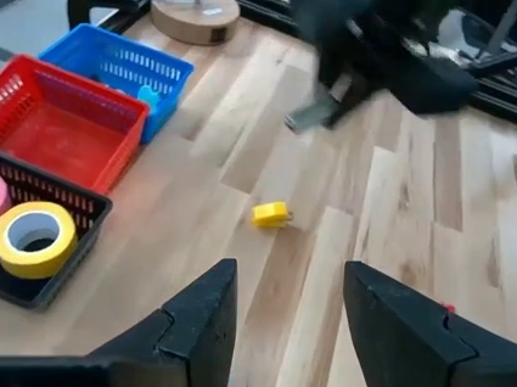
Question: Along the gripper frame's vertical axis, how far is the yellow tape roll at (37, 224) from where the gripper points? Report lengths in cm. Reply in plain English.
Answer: Shift 6.3 cm down.

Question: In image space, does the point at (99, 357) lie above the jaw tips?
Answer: No.

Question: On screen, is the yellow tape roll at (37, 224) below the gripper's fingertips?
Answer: No.

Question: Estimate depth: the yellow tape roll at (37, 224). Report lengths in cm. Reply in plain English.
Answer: About 32.9 cm.

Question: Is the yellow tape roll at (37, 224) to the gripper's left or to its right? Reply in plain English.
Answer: The yellow tape roll at (37, 224)? left.

